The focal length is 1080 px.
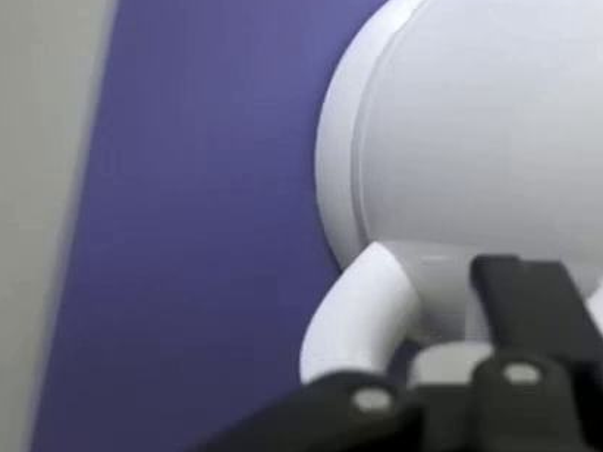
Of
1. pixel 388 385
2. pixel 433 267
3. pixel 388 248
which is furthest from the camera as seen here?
pixel 388 248

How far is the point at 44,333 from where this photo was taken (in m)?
0.326

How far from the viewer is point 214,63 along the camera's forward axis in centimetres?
33.5

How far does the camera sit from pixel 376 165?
0.308 m

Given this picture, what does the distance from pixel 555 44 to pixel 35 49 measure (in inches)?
6.25

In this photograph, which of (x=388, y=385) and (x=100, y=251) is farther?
(x=100, y=251)

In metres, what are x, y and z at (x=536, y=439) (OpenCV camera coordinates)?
(0.024, 0.022, 0.111)

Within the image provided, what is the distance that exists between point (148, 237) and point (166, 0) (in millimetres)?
73

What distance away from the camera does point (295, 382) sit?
0.353 metres

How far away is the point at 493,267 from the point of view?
163mm

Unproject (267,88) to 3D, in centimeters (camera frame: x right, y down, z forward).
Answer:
(-1.1, -4.4, 34.2)

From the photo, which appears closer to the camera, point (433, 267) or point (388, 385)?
point (388, 385)

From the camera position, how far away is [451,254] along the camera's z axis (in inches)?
10.86

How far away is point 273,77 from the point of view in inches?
13.46

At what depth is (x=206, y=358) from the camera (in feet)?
1.126

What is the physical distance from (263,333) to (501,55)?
5.34 inches

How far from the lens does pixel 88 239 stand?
1.075ft

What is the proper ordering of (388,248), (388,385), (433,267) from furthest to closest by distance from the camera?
(388,248) > (433,267) > (388,385)

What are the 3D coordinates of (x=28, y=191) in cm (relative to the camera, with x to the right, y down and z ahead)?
(-8.1, -1.0, 32.1)

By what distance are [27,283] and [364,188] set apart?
0.104 meters

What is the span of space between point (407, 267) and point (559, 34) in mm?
92

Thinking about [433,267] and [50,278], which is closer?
[433,267]
